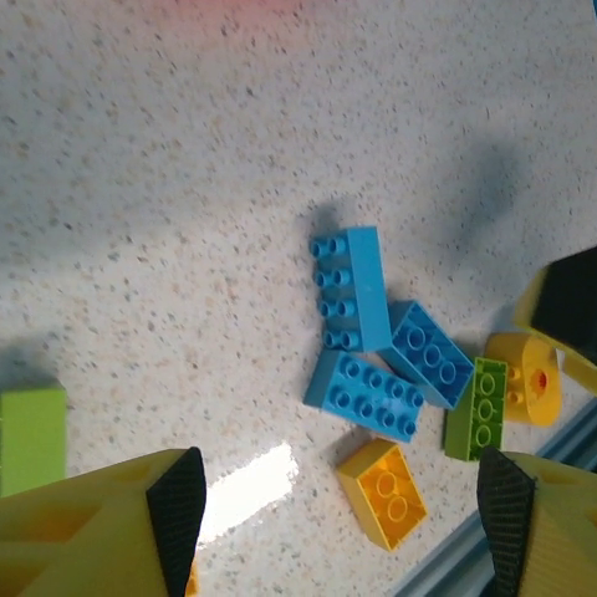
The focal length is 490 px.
If someone accidentally deleted half the image and the yellow rounded lego @ [525, 377] vanished, which half went, right or left?
=> Right.
Cropping away the lower part of the picture bit by bit, which of the blue bricks or the orange brick @ [386, 491] is the last to remain?
=> The blue bricks.
In the horizontal range covered by the yellow rounded lego @ [525, 377] and the orange brick @ [386, 491], is the orange brick @ [386, 491] at the left or right end?
=> Left.
